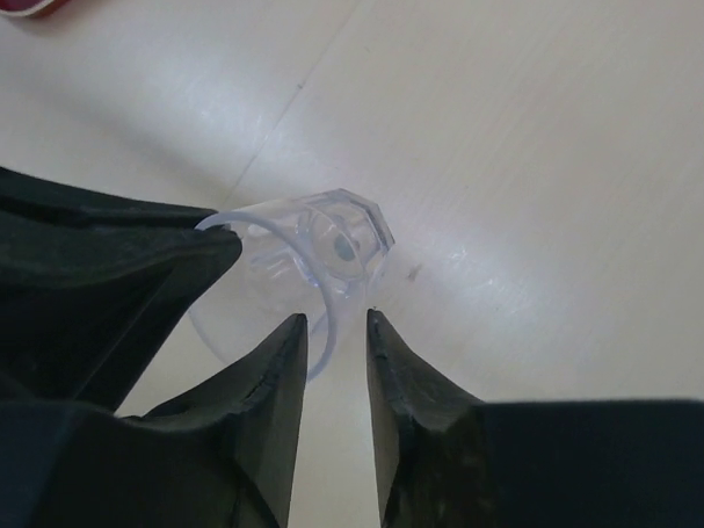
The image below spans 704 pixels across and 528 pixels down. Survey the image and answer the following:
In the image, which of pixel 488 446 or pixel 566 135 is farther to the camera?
pixel 566 135

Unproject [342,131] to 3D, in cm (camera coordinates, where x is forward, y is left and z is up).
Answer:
(31.8, 0.6, 9.2)

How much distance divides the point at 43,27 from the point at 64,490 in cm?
38.3

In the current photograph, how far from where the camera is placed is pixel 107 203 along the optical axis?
12.5cm

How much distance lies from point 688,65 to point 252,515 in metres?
0.390

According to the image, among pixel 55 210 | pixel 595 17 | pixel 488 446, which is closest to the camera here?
pixel 488 446

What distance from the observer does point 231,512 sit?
66mm

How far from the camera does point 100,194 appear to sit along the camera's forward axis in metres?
0.127

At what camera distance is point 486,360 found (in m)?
0.335

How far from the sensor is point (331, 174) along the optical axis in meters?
0.321

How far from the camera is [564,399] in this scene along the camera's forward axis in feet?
1.107

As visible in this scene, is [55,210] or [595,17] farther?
[595,17]

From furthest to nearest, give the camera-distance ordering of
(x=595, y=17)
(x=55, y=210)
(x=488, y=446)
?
(x=595, y=17) > (x=55, y=210) > (x=488, y=446)

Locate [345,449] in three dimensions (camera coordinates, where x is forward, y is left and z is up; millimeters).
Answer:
(341, 5, -138)

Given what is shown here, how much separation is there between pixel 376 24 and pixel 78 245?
0.277m

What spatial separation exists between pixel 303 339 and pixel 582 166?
0.271 m

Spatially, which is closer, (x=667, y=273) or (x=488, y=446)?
(x=488, y=446)

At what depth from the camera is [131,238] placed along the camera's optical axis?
118 mm

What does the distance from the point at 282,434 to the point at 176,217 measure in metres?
0.079

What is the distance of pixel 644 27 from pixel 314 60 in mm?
228

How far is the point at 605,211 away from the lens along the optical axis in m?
0.324

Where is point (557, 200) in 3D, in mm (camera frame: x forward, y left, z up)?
(323, -145, 45)

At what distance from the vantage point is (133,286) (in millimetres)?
120
